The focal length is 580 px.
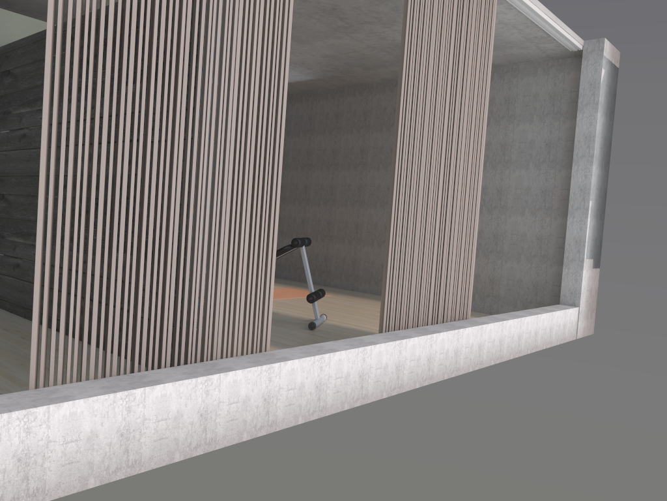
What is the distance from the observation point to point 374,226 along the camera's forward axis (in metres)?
7.58

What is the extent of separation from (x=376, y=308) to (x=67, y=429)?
4.62 m

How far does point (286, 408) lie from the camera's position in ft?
8.57

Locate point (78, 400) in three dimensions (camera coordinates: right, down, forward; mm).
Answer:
(-827, 487, 1873)

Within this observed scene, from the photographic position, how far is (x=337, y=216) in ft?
26.2

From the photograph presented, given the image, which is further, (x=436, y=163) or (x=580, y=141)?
(x=580, y=141)

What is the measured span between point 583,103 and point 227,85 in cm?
427

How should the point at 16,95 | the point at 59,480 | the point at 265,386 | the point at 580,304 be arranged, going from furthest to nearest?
the point at 580,304, the point at 16,95, the point at 265,386, the point at 59,480

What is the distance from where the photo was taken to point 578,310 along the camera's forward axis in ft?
18.2

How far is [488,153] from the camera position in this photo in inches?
257

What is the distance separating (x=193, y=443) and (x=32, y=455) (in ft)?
2.00

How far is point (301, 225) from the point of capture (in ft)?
27.7

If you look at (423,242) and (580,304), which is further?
(580,304)

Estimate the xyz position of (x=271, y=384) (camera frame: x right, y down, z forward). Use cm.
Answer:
(-27, 59, 253)

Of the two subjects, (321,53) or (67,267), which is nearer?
(67,267)

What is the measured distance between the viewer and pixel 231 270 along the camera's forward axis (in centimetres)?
262

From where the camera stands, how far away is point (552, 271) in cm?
605

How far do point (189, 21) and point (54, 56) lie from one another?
2.34m

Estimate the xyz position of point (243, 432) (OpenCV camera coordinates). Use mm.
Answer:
(-377, 765, 2429)

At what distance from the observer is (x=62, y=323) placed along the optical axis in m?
2.02

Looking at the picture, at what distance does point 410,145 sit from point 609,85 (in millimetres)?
3218

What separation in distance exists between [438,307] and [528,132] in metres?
3.12

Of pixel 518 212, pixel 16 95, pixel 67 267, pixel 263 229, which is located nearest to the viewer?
pixel 67 267
